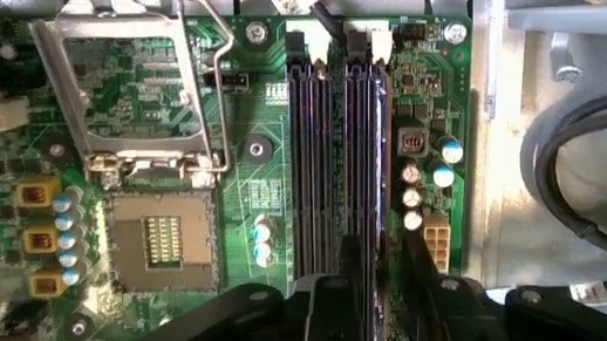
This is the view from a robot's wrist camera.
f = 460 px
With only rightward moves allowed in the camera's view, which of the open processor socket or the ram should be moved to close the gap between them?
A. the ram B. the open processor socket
B.
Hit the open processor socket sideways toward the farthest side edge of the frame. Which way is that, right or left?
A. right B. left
A.
